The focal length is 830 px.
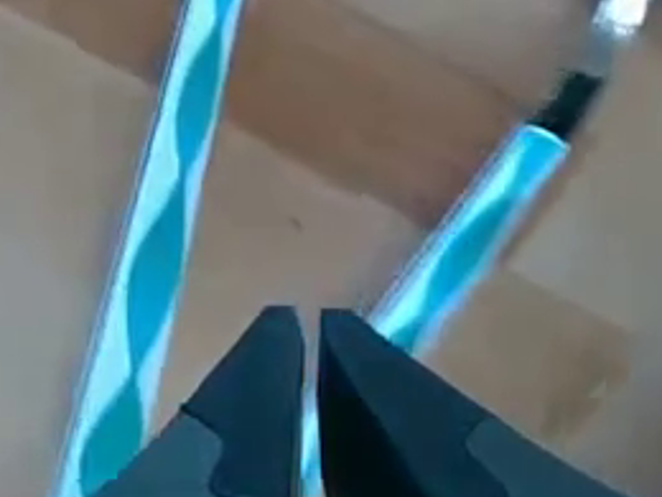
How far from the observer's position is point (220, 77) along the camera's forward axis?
0.13 meters

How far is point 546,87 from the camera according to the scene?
134 mm

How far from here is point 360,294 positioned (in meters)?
0.14

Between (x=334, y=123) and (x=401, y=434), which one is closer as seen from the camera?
(x=401, y=434)

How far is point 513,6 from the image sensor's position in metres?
0.13

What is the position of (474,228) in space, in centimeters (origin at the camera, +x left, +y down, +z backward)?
(-2.2, -0.3, -13.1)

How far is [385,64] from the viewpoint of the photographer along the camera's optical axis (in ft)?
0.42

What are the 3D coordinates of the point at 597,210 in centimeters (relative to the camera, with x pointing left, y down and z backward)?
(-4.4, -0.7, -14.4)

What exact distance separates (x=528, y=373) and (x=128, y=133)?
0.273 feet

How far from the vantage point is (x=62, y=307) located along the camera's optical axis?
0.14 m

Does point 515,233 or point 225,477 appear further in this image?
point 515,233

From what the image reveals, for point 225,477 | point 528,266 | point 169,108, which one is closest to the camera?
point 225,477

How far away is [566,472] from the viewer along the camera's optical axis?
68 mm

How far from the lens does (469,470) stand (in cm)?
6.7

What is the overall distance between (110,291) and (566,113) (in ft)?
0.26

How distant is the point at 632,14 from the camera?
130mm

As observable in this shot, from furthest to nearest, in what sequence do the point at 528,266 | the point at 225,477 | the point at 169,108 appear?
the point at 528,266 → the point at 169,108 → the point at 225,477

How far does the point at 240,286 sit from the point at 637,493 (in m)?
0.09

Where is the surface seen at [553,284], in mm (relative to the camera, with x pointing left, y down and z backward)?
(-38, 6, -149)

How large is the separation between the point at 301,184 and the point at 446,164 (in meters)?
0.02

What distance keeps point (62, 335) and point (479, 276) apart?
74 millimetres

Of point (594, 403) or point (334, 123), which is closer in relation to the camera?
point (334, 123)

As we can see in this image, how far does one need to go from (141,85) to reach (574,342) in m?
0.09
